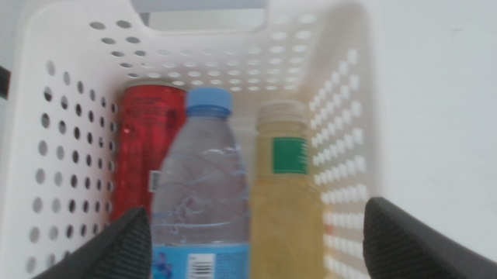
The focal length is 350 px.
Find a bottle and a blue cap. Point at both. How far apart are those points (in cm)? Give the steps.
Bottle: at (200, 212), depth ≈ 20.7 cm
Blue cap: at (203, 96), depth ≈ 23.7 cm
Gap across the image ≈ 7.2 cm
Depth gap = 23.7 − 20.7 = 3.0 cm
Straight-line distance = √(gap across the image² + depth gap²) = √(7.2² + 3.0²) = 7.8 cm
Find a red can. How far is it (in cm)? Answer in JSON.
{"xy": [152, 116], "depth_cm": 26.9}
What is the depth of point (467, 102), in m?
0.31
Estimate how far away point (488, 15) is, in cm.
33.3
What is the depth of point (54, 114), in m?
0.20
